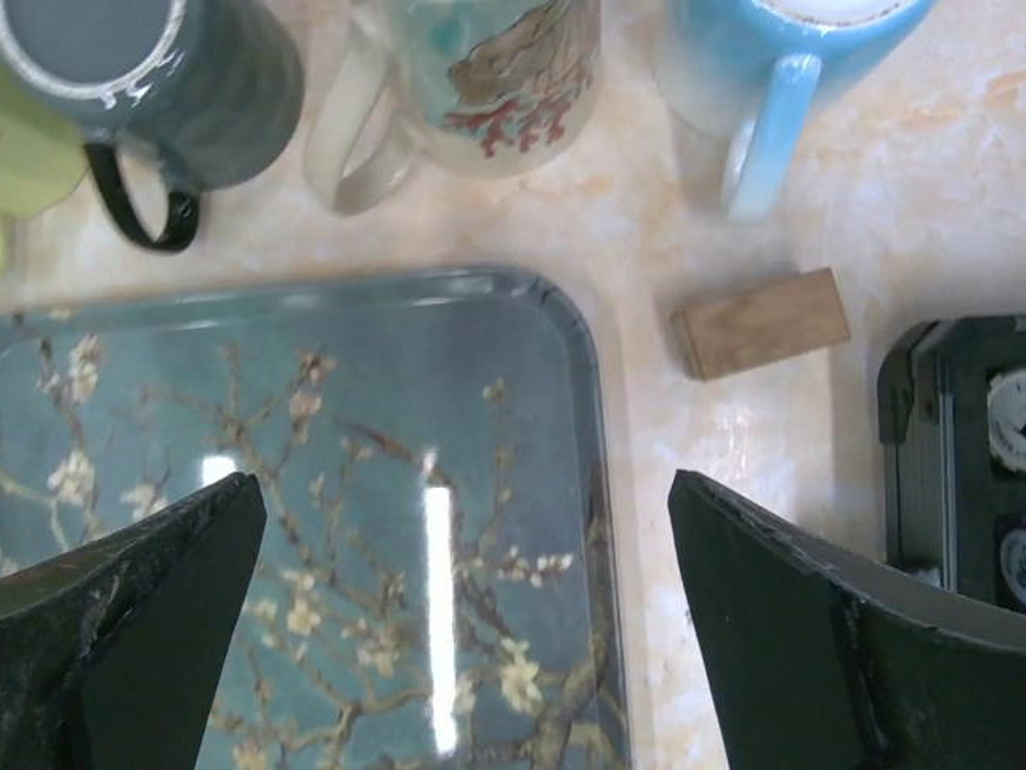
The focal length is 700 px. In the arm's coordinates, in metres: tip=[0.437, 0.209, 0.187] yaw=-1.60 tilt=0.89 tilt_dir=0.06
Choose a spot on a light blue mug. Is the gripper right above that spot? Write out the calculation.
Light blue mug: at (759, 56)
Spot straight below the gripper: (510, 443)
Gap right in the picture ≈ 0.086 m
Gap up in the picture ≈ 0.132 m
Picture right, in the arm's axes = (cos(yaw), sin(yaw)) = (cos(-1.60), sin(-1.60)) = (-0.029, -1.000)
Picture up, in the arm's axes = (-sin(yaw), cos(yaw)) = (1.000, -0.029)
Move = gap right · picture right + gap up · picture up = 0.086 · (-0.029, -1.000) + 0.132 · (1.000, -0.029) = (0.130, -0.090) m
New position = tip + move = (0.437, 0.209) + (0.130, -0.090) = (0.567, 0.119) m
Length of the move = √(0.130² + (-0.090)²) = 0.158 m
Lined up (within 0.02 m)? 0.158 ≥ 0.02, so no
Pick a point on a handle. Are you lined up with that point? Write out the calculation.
Handle: at (768, 135)
Spot straight below the gripper: (510, 443)
Gap right in the picture ≈ 0.092 m
Gap up in the picture ≈ 0.110 m
Picture right, in the arm's axes = (cos(yaw), sin(yaw)) = (cos(-1.60), sin(-1.60)) = (-0.029, -1.000)
Picture up, in the arm's axes = (-sin(yaw), cos(yaw)) = (1.000, -0.029)
Move = gap right · picture right + gap up · picture up = 0.092 · (-0.029, -1.000) + 0.110 · (1.000, -0.029) = (0.107, -0.095) m
New position = tip + move = (0.437, 0.209) + (0.107, -0.095) = (0.544, 0.114) m
Length of the move = √(0.107² + (-0.095)²) = 0.143 m
Lined up (within 0.02 m)? 0.143 ≥ 0.02, so no
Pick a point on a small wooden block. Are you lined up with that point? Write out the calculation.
Small wooden block: at (749, 329)
Spot straight below the gripper: (510, 443)
Gap right in the picture ≈ 0.096 m
Gap up in the picture ≈ 0.048 m
Picture right, in the arm's axes = (cos(yaw), sin(yaw)) = (cos(-1.60), sin(-1.60)) = (-0.029, -1.000)
Picture up, in the arm's axes = (-sin(yaw), cos(yaw)) = (1.000, -0.029)
Move = gap right · picture right + gap up · picture up = 0.096 · (-0.029, -1.000) + 0.048 · (1.000, -0.029) = (0.045, -0.097) m
New position = tip + move = (0.437, 0.209) + (0.045, -0.097) = (0.482, 0.112) m
Length of the move = √(0.045² + (-0.097)²) = 0.107 m
Lined up (within 0.02 m)? 0.107 ≥ 0.02, so no
